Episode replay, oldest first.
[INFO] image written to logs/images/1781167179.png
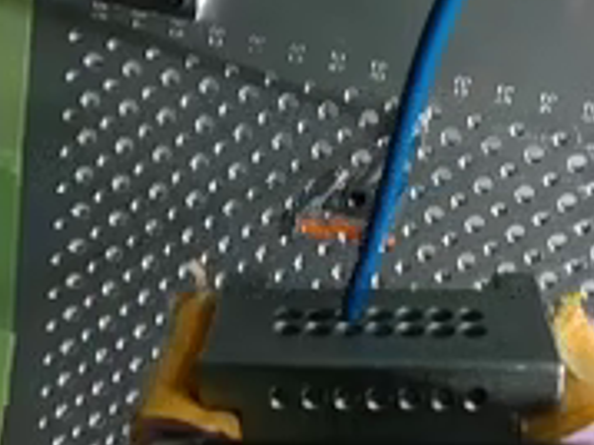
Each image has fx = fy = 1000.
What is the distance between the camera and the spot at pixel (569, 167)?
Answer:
45.5 centimeters.
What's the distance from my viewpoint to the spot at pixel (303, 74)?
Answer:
47.3 centimeters.
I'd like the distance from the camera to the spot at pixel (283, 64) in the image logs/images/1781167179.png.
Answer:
47.4 centimeters.
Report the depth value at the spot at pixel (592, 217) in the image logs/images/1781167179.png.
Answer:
45.9 centimeters.
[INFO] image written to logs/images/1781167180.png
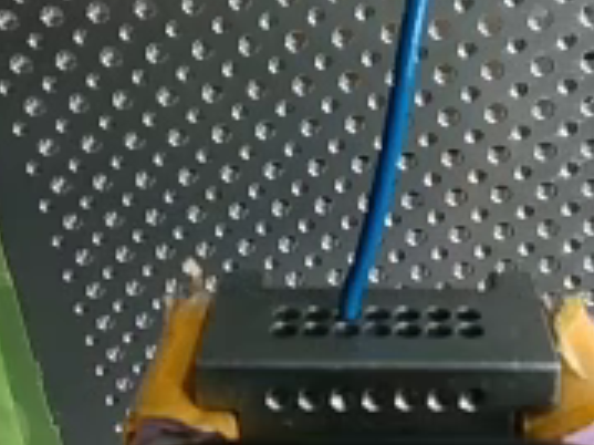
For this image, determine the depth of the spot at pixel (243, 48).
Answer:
42.1 centimeters.
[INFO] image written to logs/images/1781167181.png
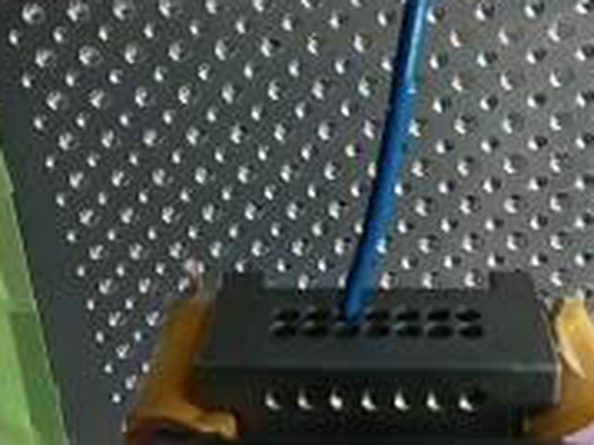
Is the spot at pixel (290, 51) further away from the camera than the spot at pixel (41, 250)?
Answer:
No.
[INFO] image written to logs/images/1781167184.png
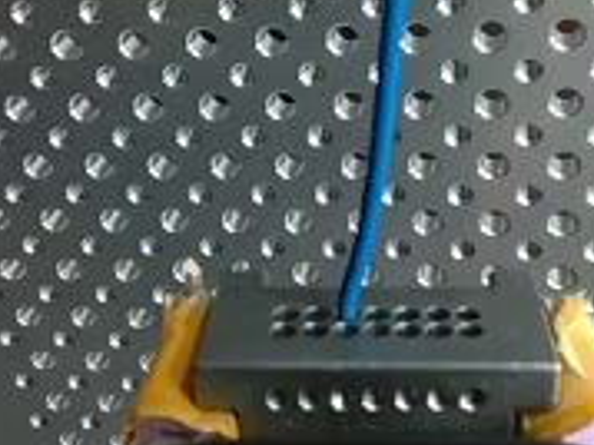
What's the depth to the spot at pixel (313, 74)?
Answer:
28.2 centimeters.
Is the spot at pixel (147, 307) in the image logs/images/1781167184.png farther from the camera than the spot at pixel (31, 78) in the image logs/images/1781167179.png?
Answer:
No.
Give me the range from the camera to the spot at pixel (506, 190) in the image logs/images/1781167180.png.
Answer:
43.7 centimeters.
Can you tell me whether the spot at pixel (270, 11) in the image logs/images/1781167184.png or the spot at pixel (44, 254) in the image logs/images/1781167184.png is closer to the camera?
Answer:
The spot at pixel (270, 11) in the image logs/images/1781167184.png.
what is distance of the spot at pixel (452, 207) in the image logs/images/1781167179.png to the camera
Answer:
47.5 centimeters.
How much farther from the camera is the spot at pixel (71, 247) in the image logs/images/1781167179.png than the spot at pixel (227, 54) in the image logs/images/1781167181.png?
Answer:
10.7 centimeters.
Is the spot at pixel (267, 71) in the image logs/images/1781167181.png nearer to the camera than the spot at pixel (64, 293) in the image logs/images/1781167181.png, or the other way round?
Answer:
The spot at pixel (267, 71) in the image logs/images/1781167181.png.
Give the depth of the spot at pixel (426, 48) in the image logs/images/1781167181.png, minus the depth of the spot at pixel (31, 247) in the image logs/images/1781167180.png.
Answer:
-8.0 centimeters.
